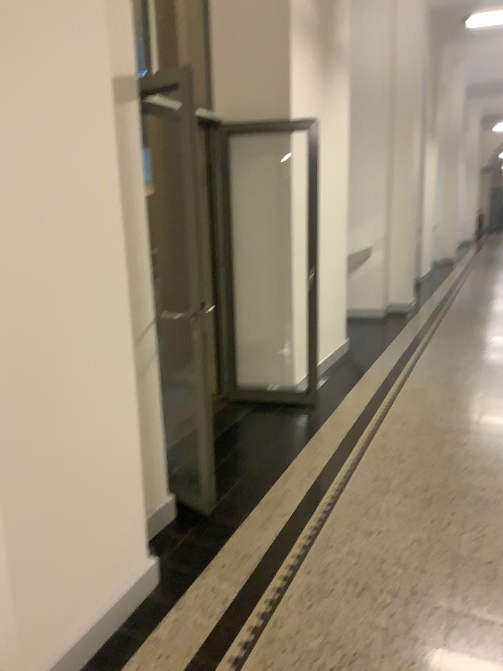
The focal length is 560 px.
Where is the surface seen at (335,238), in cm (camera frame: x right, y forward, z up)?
(72, 473, 76)

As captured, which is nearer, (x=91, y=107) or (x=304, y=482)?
(x=91, y=107)

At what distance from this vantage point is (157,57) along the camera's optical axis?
13.0 feet

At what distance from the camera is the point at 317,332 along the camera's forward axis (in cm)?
453

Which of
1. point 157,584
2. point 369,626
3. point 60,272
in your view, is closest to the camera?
point 60,272

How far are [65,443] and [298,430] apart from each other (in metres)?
2.31

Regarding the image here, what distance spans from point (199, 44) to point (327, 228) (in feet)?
5.49

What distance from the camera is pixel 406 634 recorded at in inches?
79.1

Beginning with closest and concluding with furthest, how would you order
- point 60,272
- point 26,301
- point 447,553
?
point 26,301 → point 60,272 → point 447,553

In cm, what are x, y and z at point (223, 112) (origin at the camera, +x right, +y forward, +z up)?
(-21, 411, 159)

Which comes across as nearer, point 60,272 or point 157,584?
point 60,272

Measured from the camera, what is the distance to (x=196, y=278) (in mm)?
2578

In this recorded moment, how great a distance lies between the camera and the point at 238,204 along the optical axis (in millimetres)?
4270

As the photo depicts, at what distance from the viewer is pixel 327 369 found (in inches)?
193

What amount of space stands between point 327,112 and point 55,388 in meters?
3.59

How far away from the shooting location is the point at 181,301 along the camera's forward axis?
104 inches

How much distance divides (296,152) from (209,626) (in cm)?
307

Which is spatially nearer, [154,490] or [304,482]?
[154,490]

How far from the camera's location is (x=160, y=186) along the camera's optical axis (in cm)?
286

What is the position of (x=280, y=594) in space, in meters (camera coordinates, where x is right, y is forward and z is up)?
(0.12, 2.24, -1.08)

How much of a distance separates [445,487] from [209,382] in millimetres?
1482

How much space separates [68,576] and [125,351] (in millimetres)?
792

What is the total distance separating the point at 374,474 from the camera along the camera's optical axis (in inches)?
130
